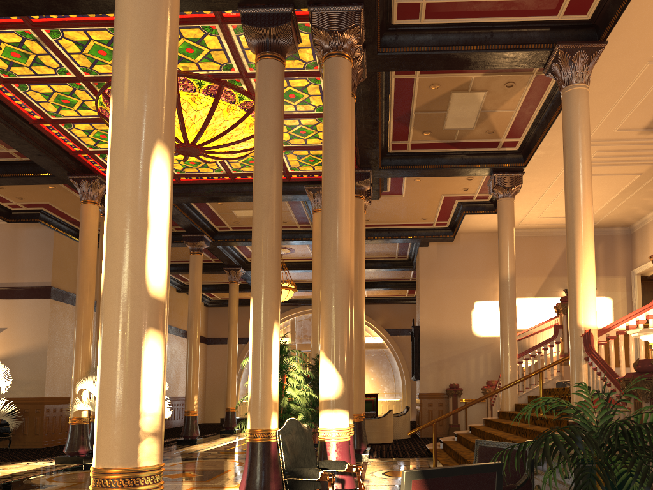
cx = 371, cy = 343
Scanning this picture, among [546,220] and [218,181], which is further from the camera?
[546,220]

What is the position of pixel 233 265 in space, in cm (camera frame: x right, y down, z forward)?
(-485, -275, 1955)

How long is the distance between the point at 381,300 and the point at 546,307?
1199 cm

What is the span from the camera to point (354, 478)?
7010mm

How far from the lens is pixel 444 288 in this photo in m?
17.2

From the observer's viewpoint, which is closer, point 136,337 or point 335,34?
point 136,337

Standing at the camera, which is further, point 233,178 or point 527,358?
point 233,178

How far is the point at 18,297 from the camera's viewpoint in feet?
49.4

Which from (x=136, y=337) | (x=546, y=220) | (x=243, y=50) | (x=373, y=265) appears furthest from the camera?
(x=373, y=265)

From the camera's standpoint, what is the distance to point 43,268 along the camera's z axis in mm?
15144

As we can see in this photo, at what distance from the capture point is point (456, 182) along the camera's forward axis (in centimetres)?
1293

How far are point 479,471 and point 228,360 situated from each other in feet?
57.6

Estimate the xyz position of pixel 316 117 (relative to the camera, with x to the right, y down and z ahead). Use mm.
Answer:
(-991, -3949, 9687)

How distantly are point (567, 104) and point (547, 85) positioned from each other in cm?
174

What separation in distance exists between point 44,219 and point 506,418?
42.4 feet

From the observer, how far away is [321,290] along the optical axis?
6480 mm

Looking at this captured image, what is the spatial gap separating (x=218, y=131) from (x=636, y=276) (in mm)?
12936

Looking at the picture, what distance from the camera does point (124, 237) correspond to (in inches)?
116

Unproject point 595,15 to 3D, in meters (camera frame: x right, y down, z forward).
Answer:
(2.87, -4.26, 7.21)

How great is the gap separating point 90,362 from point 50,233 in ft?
19.7

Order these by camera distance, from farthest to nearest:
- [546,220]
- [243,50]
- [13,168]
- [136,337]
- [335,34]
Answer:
[546,220], [13,168], [243,50], [335,34], [136,337]

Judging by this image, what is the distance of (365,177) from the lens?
37.1ft

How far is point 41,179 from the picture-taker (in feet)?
38.4
